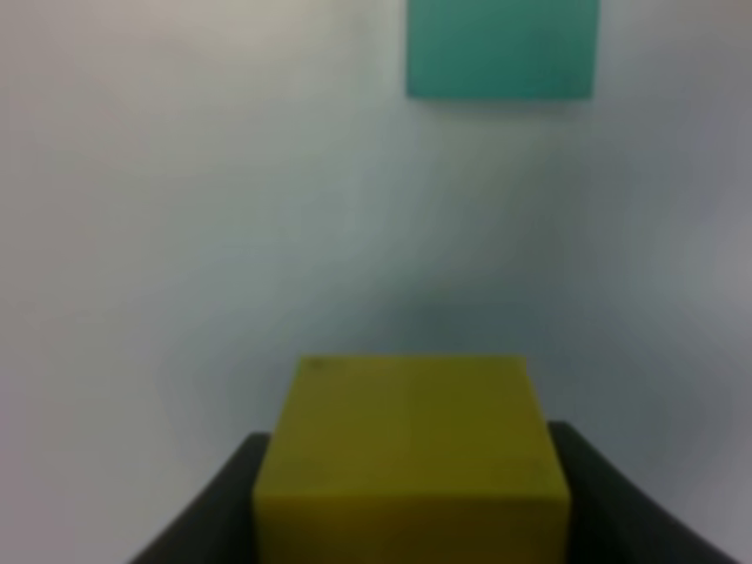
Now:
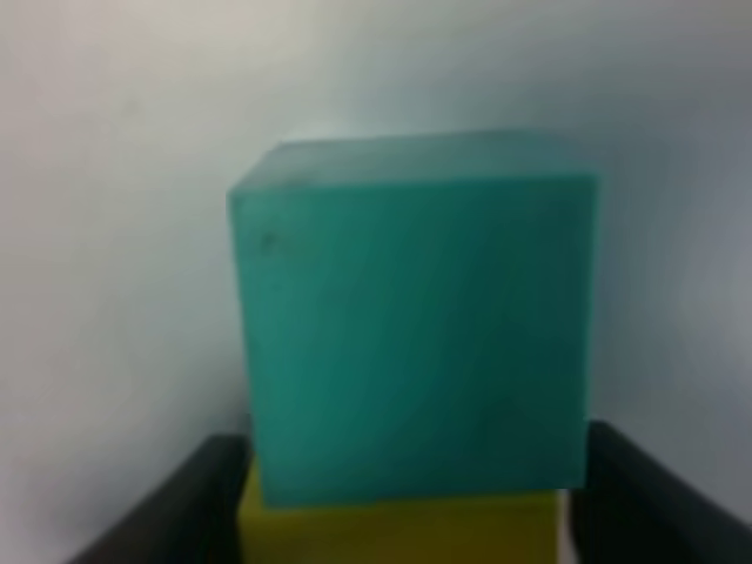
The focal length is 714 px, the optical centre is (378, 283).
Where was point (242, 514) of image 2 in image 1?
on the gripper
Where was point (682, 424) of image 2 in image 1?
[691, 285]
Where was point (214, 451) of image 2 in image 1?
on the gripper
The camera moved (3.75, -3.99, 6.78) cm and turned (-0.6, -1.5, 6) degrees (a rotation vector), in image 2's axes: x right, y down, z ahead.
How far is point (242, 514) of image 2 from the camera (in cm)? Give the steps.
In image 1: it moves with the camera, so can't triangulate
Depth ≈ 9.8 cm
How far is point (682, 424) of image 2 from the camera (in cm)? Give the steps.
In image 1: (691, 285)
Lens distortion: small
Without the rotation = (691, 285) rotated by (0.6, 1.5, -6) degrees = (712, 243)
Shift in y = 243 − 424 = -181 px
Pixels from centre = 243 − 283 = -40 px
Depth = (focal length × move down − pixels from centre × move ahead) / shift = (714 × (-3.99) − (-40) × 6.78) / (-181) = (-2848.86 − (-271.2)) / (-181) = -2577.66 / (-181) = 14.2 cm
